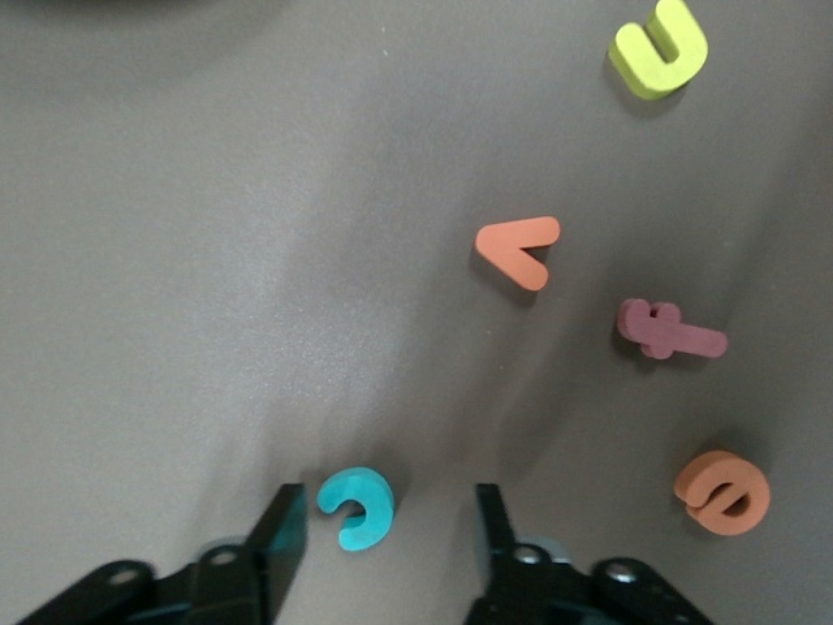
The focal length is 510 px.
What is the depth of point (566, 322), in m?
0.163
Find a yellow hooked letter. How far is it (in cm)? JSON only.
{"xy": [659, 47], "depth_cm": 15.7}
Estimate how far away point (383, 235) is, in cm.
16.1
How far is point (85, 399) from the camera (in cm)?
16.4
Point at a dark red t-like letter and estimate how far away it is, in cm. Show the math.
Pixel: (669, 328)
Edge pixels: (617, 324), (726, 341)
Size in the image = sqrt((726 - 617)**2 + (341 - 324)**2) = 110 px
Physical size ~ 3.4 cm
Distance = focal length * physical size / size in the image = 510 * 3.4 / 110 = 15.8 cm
